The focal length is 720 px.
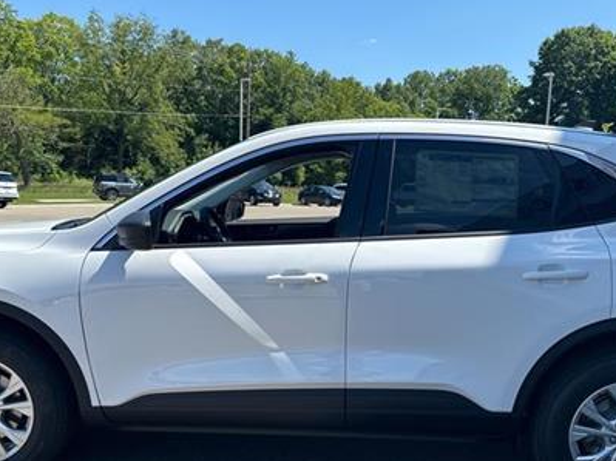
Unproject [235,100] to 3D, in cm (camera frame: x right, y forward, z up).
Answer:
(-737, 7434, 1316)

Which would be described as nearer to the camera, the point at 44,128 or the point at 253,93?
the point at 44,128

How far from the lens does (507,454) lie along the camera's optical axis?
4175 millimetres

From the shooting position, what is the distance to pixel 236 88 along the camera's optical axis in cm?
7483

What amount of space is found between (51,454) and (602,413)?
2.67 m

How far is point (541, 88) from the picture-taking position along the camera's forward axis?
7535 centimetres

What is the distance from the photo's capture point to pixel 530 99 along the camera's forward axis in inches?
3005

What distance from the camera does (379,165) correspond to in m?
3.54

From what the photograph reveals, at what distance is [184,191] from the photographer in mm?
3561

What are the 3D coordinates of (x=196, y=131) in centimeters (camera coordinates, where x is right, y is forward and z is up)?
(-1099, 7218, 974)

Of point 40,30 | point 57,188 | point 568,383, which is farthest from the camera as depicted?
point 40,30

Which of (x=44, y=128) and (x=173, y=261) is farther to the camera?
(x=44, y=128)

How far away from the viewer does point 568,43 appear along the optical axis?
7670cm

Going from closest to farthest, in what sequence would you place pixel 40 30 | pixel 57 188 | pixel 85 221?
pixel 85 221 < pixel 57 188 < pixel 40 30

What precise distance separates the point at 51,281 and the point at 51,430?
2.42ft

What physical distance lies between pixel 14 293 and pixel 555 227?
2.57 m

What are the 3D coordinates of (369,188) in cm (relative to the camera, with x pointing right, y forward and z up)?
(30, 350, 20)

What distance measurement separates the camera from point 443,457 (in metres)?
4.10

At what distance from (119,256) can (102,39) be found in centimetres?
6216

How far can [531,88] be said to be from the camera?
76.6 meters

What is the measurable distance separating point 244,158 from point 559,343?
1.74m

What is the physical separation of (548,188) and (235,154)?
4.97 ft
